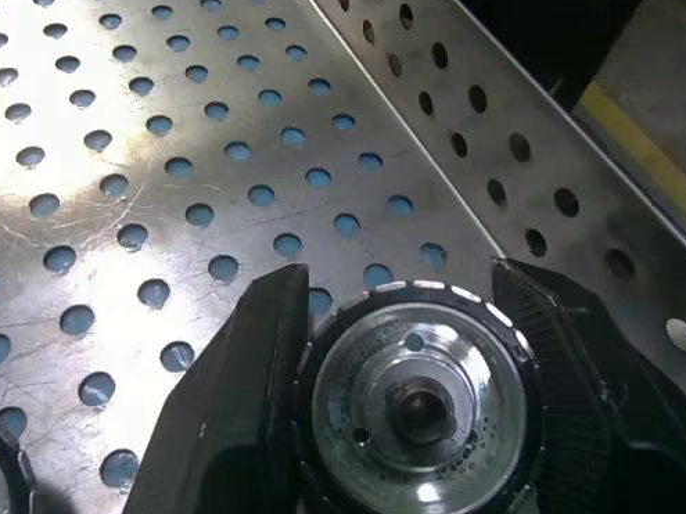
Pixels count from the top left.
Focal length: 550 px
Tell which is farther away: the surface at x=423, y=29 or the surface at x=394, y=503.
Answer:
The surface at x=423, y=29.
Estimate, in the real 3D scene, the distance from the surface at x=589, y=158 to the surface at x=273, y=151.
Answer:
~7.9 cm.
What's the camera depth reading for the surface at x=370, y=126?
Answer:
~15.4 cm.
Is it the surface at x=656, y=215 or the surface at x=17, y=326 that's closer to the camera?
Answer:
The surface at x=656, y=215.
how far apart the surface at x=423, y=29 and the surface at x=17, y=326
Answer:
~11.8 cm.
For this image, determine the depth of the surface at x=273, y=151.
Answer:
~14.5 cm.
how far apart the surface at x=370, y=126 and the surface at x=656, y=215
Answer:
~8.3 cm.
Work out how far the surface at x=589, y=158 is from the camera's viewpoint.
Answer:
~10.3 cm.
